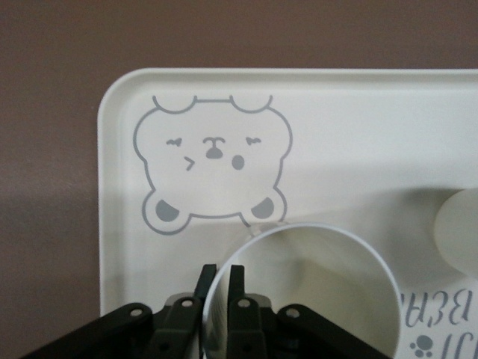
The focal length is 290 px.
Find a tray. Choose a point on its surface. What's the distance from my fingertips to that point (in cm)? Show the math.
Where the fingertips would meet: pixel (223, 292), depth ~ 16.4 cm
Tray: pixel (361, 151), depth ~ 19.5 cm
Ahead = object depth - fingertip depth = 19.5 - 16.4 = 3.1 cm
Right of the fingertips ~ 9.1 cm
Down from the fingertips ~ -8.3 cm
Total distance = sqrt(ahead**2 + right**2 + down**2) = sqrt(3.1**2 + 9.1**2 + (-8.3)**2) = 12.7 cm
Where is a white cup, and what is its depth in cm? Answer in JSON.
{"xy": [316, 265], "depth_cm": 18.3}
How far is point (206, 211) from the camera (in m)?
0.189
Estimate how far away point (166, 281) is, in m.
0.186
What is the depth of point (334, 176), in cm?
19.4
